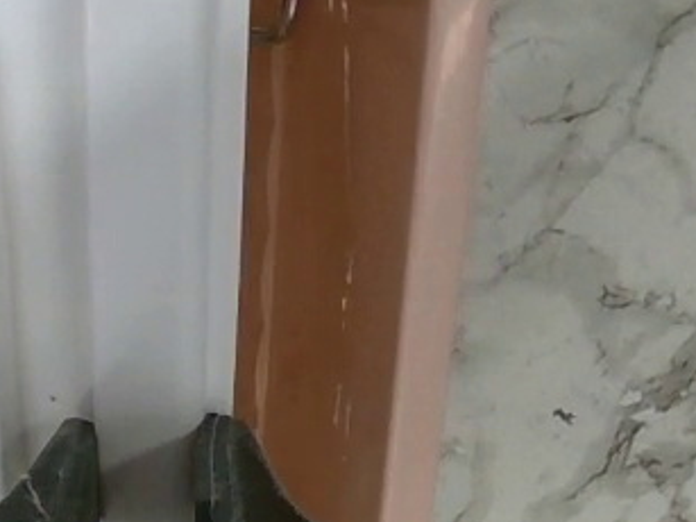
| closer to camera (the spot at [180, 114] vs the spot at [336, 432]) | spot at [180, 114] |
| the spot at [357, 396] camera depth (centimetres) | 22 |
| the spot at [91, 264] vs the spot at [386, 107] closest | spot at [91, 264] |
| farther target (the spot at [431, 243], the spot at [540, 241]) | spot at [540, 241] |
